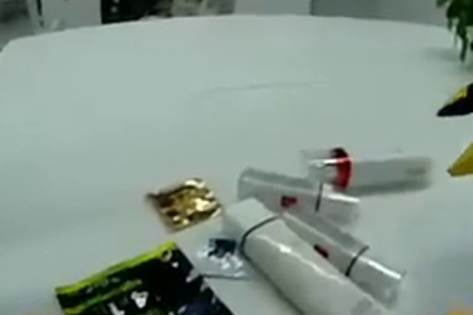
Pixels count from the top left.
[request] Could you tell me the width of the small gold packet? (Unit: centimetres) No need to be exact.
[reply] Approximately 6 cm.
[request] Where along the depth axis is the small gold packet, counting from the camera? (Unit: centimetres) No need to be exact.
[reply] It's roughly 37 cm from the lens.
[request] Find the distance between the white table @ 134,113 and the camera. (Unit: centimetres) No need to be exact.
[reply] Its depth is about 53 cm.
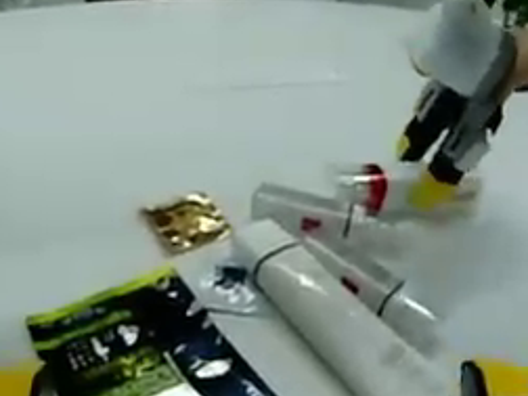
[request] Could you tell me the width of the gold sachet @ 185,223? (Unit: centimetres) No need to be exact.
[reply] Approximately 6 cm.
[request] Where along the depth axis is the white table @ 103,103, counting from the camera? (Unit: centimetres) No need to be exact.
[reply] It's roughly 55 cm from the lens.
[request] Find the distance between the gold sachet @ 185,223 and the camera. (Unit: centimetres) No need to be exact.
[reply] Its depth is about 37 cm.
